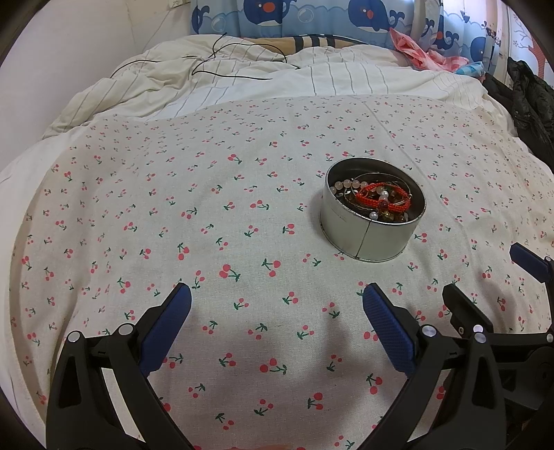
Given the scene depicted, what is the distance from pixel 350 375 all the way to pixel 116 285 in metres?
0.230

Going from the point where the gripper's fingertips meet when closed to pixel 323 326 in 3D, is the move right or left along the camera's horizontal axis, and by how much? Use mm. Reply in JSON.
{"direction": "right", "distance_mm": 36}

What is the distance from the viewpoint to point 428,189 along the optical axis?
0.704ft

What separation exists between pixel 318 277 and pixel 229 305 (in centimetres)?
7.6

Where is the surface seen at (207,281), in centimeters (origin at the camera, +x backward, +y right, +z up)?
(-17.5, -5.9, -4.8)

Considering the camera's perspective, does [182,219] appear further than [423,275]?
Yes

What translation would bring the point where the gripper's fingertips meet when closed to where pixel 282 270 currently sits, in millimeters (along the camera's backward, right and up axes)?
(-44, 7, -3)

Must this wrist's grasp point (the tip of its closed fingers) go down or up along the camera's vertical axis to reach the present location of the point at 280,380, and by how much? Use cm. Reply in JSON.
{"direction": "down", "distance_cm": 7.4}

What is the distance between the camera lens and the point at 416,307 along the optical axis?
14.1 centimetres

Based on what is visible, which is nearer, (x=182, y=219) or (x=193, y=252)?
(x=193, y=252)

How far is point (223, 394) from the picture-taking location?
0.111 meters

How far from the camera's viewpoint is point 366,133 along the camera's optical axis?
0.994ft

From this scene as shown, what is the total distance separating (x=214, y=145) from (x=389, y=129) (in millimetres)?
291

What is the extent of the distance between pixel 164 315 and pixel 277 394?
9.8cm

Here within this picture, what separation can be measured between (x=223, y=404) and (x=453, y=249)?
0.247m

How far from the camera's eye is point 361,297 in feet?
0.504

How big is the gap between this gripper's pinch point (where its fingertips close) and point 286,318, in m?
0.042

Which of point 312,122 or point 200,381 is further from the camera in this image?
point 312,122

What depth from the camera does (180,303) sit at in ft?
0.308

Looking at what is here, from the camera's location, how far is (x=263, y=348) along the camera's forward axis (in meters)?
0.137

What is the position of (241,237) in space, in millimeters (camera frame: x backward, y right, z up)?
(-196, -31, -11)

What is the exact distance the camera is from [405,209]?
0.518ft

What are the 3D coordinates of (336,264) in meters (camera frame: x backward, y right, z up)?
(-0.174, 0.052, -0.033)

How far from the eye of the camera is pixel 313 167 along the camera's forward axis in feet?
0.848

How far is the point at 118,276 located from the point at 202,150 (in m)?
0.206

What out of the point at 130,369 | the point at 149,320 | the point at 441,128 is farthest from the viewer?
the point at 441,128

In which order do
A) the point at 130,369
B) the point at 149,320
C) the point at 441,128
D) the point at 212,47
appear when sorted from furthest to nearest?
1. the point at 212,47
2. the point at 441,128
3. the point at 149,320
4. the point at 130,369
